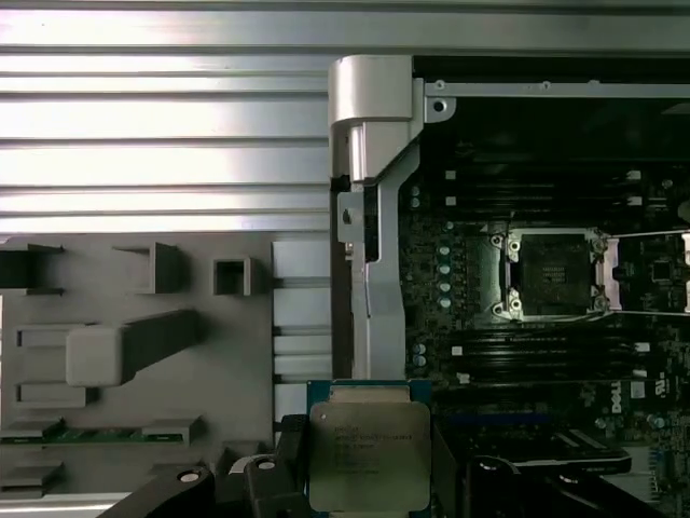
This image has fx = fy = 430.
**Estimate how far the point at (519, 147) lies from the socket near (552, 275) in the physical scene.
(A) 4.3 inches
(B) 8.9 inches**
A

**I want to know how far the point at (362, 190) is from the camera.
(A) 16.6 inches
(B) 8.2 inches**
B

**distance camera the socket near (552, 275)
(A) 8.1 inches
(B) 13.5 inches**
B

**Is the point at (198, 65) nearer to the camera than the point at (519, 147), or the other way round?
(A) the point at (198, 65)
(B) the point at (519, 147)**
B

